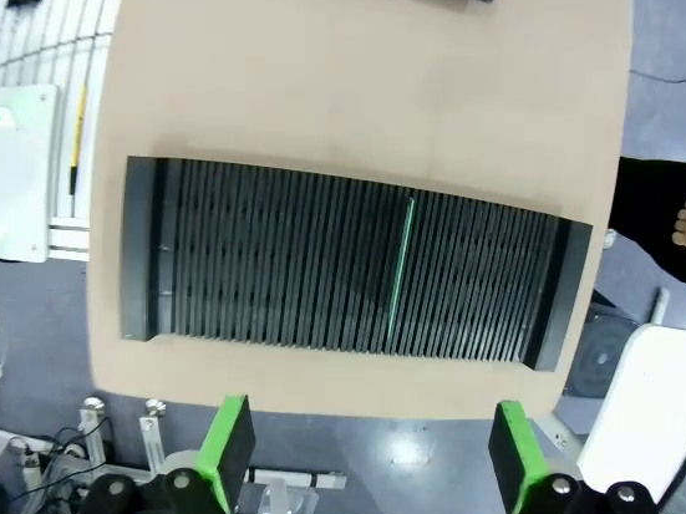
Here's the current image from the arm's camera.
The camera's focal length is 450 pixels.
Hey, which is nearer the camera, pixel x=270, y=398 or pixel x=359, y=505?
=> Pixel x=270, y=398.
Between pixel x=376, y=293 and pixel x=40, y=324, how much farther out is the latter? Write numbers in words.
=> Eight hundred thirty-eight millimetres.
For the log: distance between the rack at x=279, y=260 and pixel x=514, y=260? Write numbers in words.
=> Two hundred fifty-one millimetres.
Depth of pixel x=533, y=18 from the viewer? Write numbers in words.
=> Four hundred twenty-seven millimetres.
what is distance of the rack at x=279, y=260 to the camera
Write numbers in words.
=> Four hundred thirty-three millimetres.
Looking at this photo, what's the depth of pixel x=514, y=260? Write numbers in words.
=> Four hundred sixty-two millimetres.
Distance of pixel x=77, y=45 from the lens? Write numbers in words.
=> Four hundred eighty-nine millimetres.
